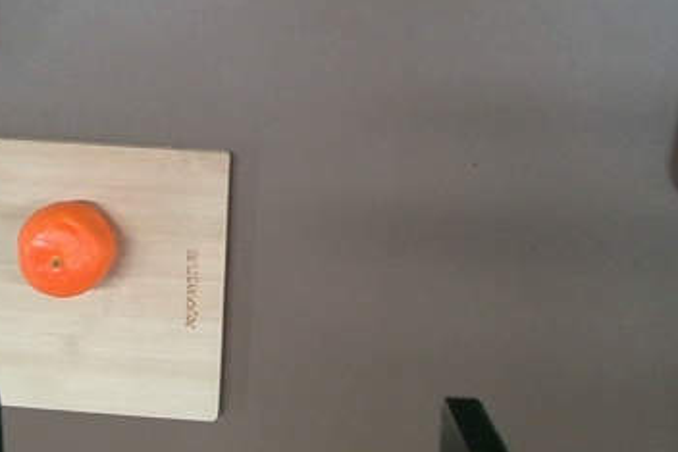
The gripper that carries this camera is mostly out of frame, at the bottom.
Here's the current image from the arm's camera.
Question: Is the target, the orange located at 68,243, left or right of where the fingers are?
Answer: It's left for the orange located at 68,243.

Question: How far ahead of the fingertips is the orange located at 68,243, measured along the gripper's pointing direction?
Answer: 405mm.

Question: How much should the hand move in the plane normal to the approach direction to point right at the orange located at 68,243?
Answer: It's 145mm left and 40mm down in the gripper's frame.

